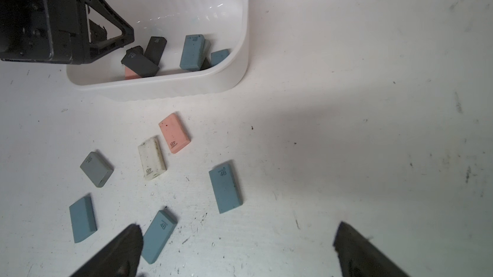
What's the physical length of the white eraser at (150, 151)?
47 millimeters.
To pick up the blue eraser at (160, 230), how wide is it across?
27 millimeters.
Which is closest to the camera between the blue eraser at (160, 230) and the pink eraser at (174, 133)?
The blue eraser.
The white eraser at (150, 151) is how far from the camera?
254 millimeters.
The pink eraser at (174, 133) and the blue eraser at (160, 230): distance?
104 millimeters.
